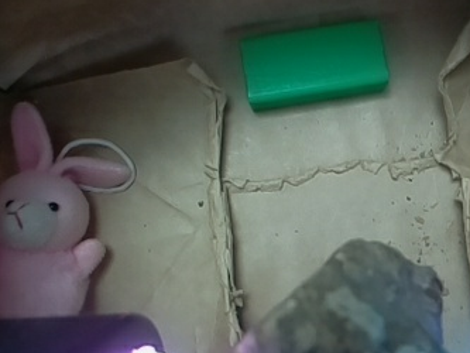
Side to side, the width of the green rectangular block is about 0.032 m.
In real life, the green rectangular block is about 0.061 m long.
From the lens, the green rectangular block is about 0.207 m away.
